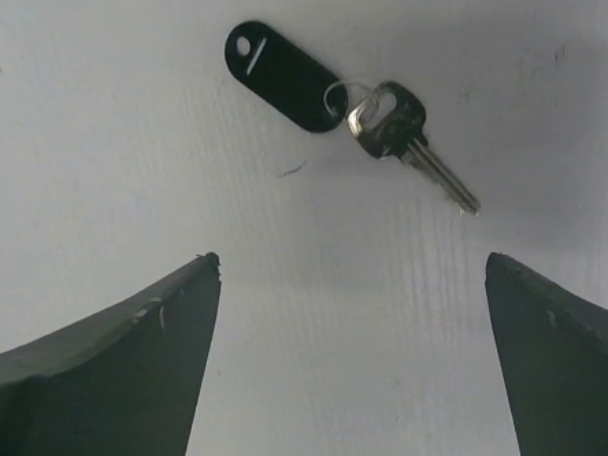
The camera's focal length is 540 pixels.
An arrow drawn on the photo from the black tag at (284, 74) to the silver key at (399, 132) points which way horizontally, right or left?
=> right
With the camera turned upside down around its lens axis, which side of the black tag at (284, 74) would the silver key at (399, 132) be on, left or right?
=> left
